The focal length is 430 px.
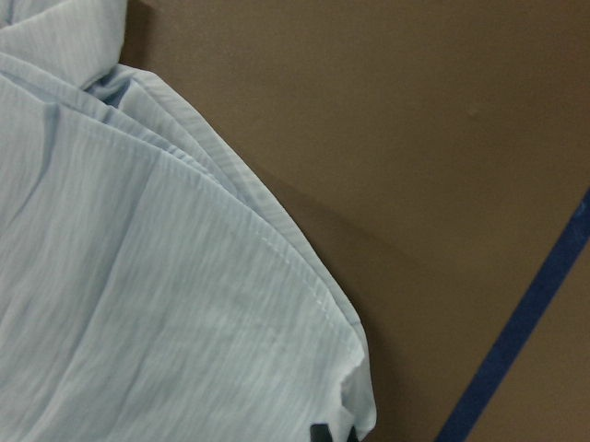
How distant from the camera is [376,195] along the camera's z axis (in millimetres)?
185

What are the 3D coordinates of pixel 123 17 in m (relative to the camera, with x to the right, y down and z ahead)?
(-0.080, -0.094, 0.196)

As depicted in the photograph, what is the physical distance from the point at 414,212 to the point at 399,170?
1.9 cm

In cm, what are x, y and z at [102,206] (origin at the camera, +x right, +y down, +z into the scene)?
(-9.0, -0.6, 19.9)

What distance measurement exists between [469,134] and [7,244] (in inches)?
8.85

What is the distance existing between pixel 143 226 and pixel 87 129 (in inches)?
2.05

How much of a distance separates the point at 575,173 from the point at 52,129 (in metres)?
0.233

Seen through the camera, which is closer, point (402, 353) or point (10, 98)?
point (402, 353)

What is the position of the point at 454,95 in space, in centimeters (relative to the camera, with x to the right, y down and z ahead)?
(6.8, -5.3, 18.1)

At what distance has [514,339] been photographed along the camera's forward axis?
0.175 meters

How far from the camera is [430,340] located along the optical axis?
0.180 m

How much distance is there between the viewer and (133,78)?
0.647 feet

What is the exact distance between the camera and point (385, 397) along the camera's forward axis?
0.600 feet

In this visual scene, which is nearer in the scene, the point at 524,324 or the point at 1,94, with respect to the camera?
the point at 524,324

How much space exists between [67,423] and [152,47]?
18.2 centimetres

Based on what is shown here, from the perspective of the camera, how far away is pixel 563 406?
172 mm

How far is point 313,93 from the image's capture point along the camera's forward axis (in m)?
0.191

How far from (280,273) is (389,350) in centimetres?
5.7

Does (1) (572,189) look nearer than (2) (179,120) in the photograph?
Yes

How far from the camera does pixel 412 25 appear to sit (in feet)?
0.606

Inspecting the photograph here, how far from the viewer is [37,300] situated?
0.676 feet
